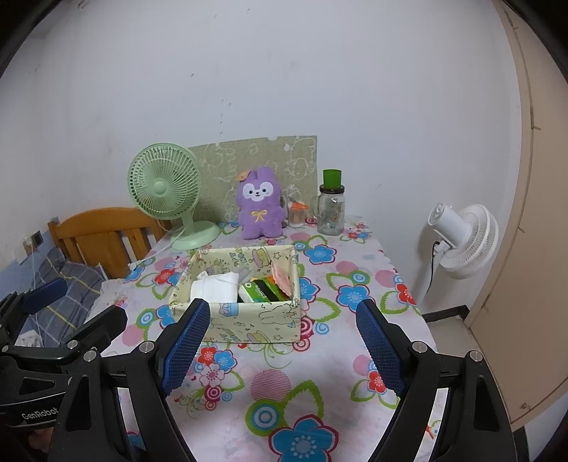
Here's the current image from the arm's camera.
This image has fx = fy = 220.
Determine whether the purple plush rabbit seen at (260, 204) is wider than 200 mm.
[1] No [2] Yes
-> 1
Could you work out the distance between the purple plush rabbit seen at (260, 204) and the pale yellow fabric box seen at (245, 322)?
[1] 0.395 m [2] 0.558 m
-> 1
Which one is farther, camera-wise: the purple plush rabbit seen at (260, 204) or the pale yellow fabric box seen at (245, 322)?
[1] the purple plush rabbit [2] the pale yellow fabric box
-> 1
